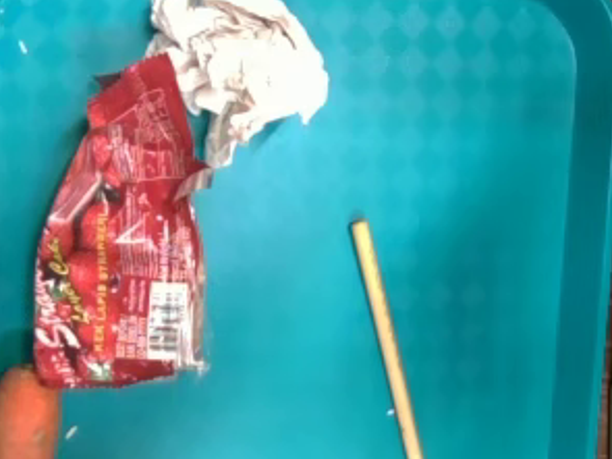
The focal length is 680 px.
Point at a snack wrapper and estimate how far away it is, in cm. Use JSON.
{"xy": [121, 271], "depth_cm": 28.0}
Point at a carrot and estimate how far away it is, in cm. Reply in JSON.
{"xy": [23, 403], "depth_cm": 27.7}
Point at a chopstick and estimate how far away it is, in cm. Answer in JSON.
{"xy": [359, 229], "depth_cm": 31.0}
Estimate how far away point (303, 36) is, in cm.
25.2
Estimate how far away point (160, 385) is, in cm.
31.1
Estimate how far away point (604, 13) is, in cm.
30.2
